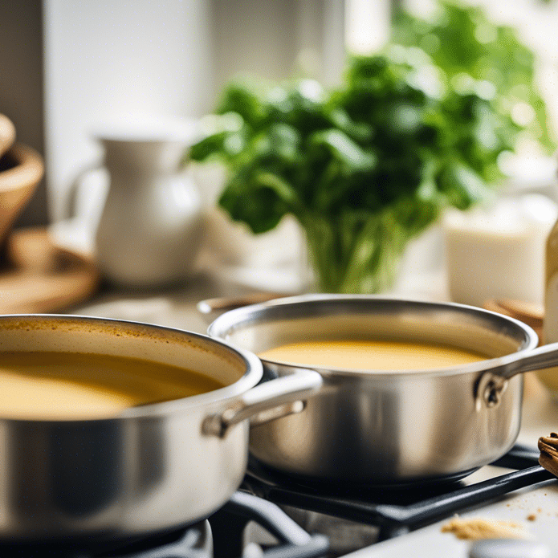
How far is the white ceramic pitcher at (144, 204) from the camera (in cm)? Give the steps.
Opposite edges: (152, 123), (152, 287)
Physical size ≈ 26.7 cm
Size in pixels = 287 − 123 = 164 px
Focal length ≈ 1000 px
Depth = focal length × physical size ÷ size in pixels = 1000 × 26.7 ÷ 164 = 162.8 cm
